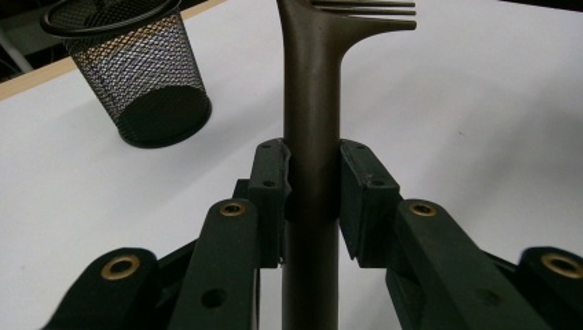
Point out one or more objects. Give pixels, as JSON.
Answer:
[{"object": "mesh cup", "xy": [129, 76]}]

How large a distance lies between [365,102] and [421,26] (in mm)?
169

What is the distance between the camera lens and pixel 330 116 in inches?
3.52

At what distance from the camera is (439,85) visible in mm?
275

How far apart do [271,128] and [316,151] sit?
163mm

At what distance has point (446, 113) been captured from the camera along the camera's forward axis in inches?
9.78

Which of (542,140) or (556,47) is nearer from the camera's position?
(542,140)

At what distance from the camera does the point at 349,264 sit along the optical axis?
0.552 ft

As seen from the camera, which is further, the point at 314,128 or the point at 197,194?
the point at 197,194

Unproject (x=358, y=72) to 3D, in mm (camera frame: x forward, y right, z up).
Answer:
(299, 67, 94)

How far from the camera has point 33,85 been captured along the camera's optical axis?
357 millimetres

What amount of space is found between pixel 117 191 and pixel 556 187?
300mm

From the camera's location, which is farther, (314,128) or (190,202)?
(190,202)

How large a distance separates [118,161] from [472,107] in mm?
295

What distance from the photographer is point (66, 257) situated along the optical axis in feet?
0.599

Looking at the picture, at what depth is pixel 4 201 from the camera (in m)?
0.217

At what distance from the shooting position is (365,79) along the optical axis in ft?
0.951

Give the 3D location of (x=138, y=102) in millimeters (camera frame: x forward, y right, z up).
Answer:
(213, -110, 45)
